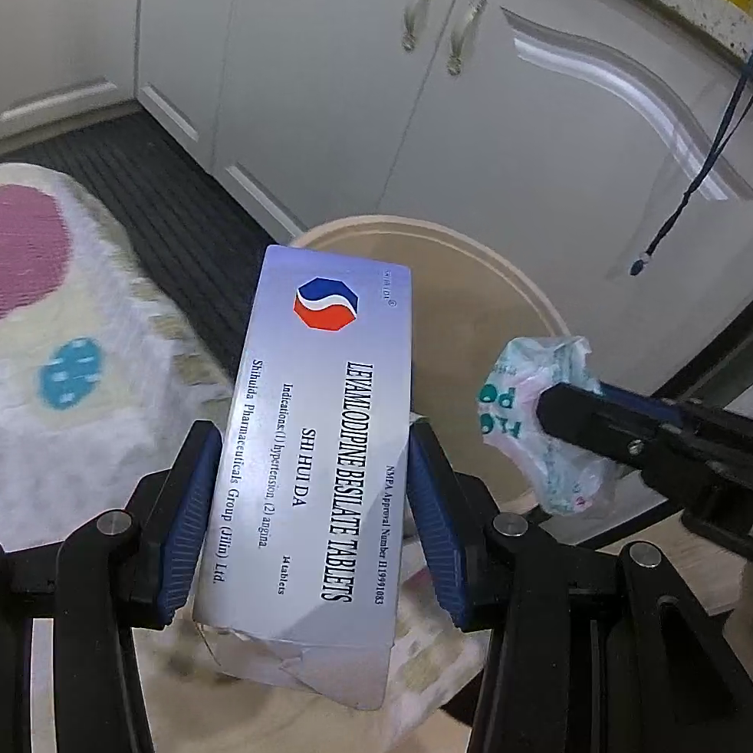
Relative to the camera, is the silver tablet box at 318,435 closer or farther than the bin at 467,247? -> closer
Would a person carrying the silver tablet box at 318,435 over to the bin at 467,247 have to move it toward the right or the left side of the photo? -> right
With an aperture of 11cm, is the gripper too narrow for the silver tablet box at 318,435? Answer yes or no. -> no
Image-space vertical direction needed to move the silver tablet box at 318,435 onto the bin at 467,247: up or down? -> up
